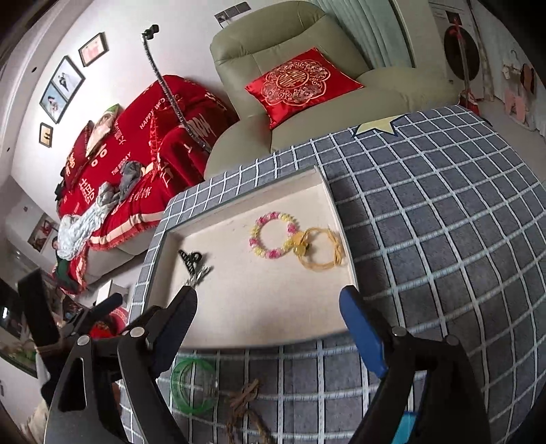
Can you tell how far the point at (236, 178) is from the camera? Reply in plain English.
It's about 420 mm away.
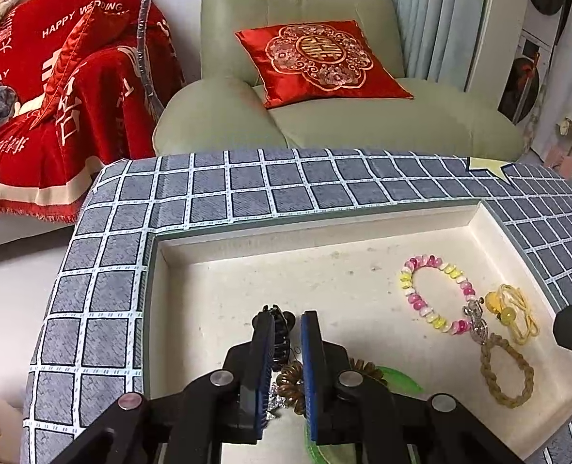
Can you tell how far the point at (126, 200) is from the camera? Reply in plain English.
It's about 274 mm away.
